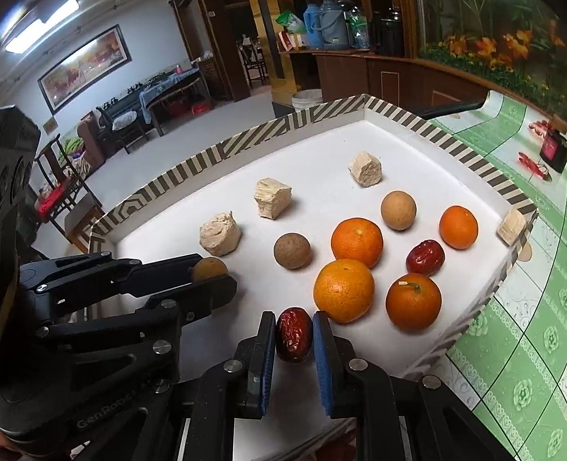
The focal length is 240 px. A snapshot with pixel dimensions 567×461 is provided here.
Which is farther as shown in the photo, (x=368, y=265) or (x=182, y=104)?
(x=182, y=104)

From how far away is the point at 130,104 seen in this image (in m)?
3.102

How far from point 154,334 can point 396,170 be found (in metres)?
0.220

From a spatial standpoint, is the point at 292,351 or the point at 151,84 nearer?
the point at 292,351

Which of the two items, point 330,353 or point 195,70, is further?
point 195,70

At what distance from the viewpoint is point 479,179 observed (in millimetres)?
158

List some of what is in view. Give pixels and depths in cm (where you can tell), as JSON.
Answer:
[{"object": "large orange", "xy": [344, 291], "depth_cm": 11.1}, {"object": "green patterned tablecloth", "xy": [540, 313]}, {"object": "red date", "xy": [294, 335], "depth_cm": 10.5}]

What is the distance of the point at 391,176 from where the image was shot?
0.641ft

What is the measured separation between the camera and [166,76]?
117.02 inches

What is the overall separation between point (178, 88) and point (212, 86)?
1.874 ft

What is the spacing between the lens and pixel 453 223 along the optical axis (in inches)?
5.23

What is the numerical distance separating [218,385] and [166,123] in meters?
3.978

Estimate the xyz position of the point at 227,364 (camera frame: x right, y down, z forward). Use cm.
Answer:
(-2.0, 4.6, 7.3)

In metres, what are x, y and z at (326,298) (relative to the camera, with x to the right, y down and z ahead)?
(0.021, 0.034, 0.115)

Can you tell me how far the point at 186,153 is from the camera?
2.242 metres

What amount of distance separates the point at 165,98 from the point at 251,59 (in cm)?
166.1

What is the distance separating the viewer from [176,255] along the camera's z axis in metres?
0.177

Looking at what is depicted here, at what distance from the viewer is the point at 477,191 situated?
163mm
